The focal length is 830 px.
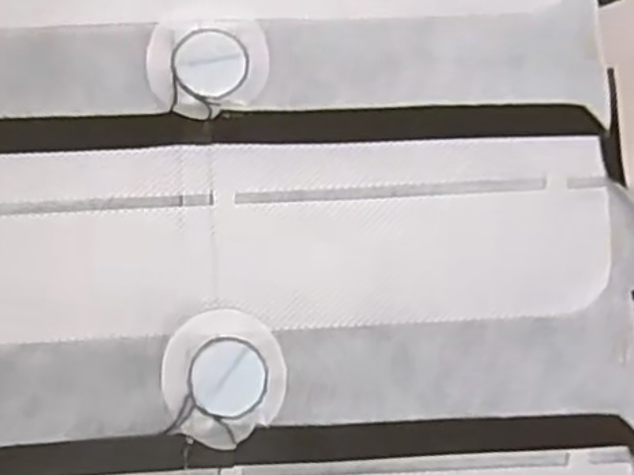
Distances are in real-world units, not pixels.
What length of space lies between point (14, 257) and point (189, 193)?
5.3 cm

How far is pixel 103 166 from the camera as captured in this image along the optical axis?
0.764 ft

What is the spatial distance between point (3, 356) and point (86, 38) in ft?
0.309

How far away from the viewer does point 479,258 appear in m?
0.246

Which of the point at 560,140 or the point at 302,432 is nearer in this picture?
the point at 302,432

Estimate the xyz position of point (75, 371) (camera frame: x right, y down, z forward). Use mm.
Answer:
(-67, 37, 223)

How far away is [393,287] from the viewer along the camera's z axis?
0.242 metres

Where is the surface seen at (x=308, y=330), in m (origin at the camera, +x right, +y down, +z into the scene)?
(-0.003, 0.026, 0.235)

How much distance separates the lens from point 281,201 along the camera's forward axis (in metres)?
0.240

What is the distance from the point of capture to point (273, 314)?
23.3 centimetres

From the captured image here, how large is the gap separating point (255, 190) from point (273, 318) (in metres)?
0.037

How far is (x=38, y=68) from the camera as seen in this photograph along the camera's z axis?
0.232 metres

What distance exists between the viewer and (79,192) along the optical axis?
0.231 m

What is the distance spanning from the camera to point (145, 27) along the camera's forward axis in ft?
0.776

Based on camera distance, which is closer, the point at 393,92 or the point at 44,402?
the point at 44,402

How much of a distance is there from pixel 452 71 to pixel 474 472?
0.380 ft

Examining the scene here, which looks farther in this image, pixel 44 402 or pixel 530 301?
pixel 530 301

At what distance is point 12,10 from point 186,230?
0.083 m

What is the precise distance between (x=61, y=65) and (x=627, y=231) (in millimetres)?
171

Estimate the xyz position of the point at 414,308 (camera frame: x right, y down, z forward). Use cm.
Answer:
(2.8, 2.0, 24.1)

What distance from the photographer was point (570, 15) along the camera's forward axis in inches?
10.11
